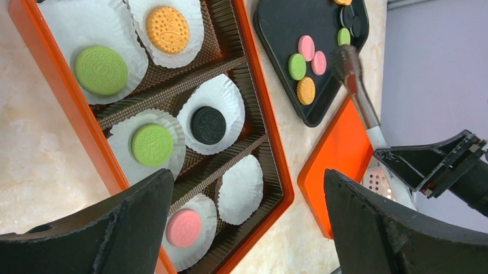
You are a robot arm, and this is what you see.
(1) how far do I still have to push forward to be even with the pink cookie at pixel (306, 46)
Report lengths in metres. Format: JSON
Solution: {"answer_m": 0.36}
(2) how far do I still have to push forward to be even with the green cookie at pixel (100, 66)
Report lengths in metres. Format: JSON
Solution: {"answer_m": 0.13}
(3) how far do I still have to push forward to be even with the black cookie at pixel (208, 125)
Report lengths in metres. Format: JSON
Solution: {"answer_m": 0.15}
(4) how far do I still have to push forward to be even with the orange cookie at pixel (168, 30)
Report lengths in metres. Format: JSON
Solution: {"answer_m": 0.19}
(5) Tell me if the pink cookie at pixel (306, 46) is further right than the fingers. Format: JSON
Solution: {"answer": true}
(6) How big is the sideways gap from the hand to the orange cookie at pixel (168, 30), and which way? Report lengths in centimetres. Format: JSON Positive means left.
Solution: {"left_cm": 8}
